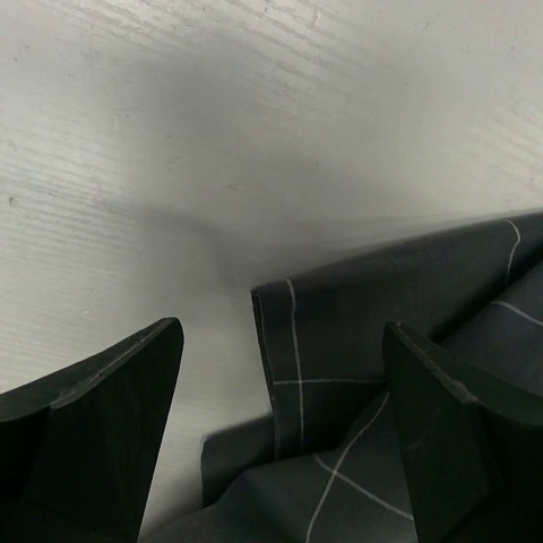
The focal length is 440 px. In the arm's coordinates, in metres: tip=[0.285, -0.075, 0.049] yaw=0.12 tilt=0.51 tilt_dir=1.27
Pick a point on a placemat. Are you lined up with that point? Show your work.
Placemat: at (450, 328)
Spot straight below the gripper: (269, 295)
Gap right in the image ~ 0.077 m
Gap up in the image ~ -0.019 m
Image right, in the arm's axes = (cos(yaw), sin(yaw)) = (cos(0.12), sin(0.12)) = (0.993, 0.120)
Image up, in the arm's axes = (-sin(yaw), cos(yaw)) = (-0.120, 0.993)
Move = gap right * image right + gap up * image up = 0.077 * (0.993, 0.120) + (-0.019) * (-0.120, 0.993) = (0.079, -0.010) m
Goal = tip + move = (0.285, -0.075) + (0.079, -0.010) = (0.364, -0.085) m
Length of the move = sqrt(0.079**2 + (-0.010)**2) = 0.080 m
Lined up (within 0.02 m)? 0.080 >= 0.02, so no
